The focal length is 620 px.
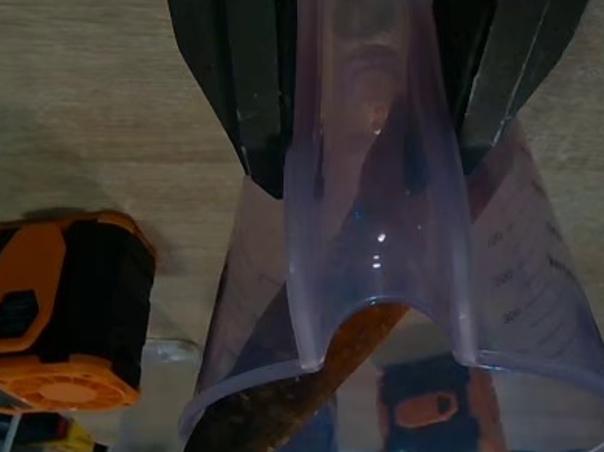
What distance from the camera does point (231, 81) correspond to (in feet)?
0.25

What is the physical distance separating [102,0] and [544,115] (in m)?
0.17

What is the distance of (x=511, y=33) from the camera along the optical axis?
0.07 m

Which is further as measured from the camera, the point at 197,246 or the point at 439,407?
the point at 197,246

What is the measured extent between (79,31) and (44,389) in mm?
157

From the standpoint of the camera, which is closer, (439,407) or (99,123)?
(439,407)

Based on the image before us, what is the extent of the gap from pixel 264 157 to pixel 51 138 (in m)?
0.20

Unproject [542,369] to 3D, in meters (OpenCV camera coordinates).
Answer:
(0.034, 0.020, 0.088)

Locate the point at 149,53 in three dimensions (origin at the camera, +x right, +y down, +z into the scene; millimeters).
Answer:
(-53, -60, 219)

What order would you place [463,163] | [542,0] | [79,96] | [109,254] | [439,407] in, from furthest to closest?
[109,254] > [79,96] > [439,407] > [463,163] > [542,0]

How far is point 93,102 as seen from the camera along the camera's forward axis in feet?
0.79

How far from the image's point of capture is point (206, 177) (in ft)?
0.91

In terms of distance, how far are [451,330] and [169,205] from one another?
0.755ft

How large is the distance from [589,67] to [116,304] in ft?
0.71

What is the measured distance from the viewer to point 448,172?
0.273 feet

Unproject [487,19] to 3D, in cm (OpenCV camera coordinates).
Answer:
(2.0, -2.3, 6.9)

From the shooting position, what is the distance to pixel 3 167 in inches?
10.69

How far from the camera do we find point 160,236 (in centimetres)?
31.8

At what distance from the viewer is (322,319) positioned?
85 millimetres

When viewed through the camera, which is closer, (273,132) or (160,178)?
(273,132)

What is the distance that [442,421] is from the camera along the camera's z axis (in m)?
0.15

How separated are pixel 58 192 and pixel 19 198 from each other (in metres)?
0.02

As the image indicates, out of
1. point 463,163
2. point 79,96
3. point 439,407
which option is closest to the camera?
point 463,163
